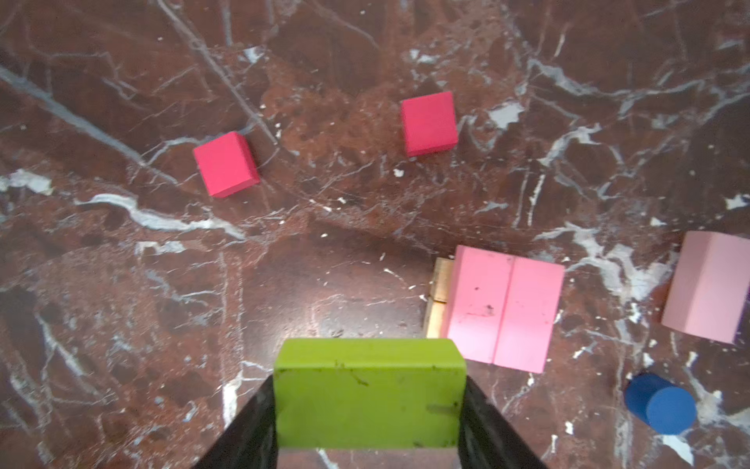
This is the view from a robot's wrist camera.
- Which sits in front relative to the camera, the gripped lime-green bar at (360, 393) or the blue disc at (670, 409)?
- The gripped lime-green bar at (360, 393) and the blue disc at (670, 409) differ in depth, and the closer of them is the gripped lime-green bar.
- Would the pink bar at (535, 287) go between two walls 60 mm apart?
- yep
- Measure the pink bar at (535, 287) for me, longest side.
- The span of the pink bar at (535, 287) along its longest direction is 60 mm.
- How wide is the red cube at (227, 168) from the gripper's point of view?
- The width of the red cube at (227, 168) is 33 mm.
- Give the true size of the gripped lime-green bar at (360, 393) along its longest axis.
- The estimate for the length of the gripped lime-green bar at (360, 393) is 59 mm.
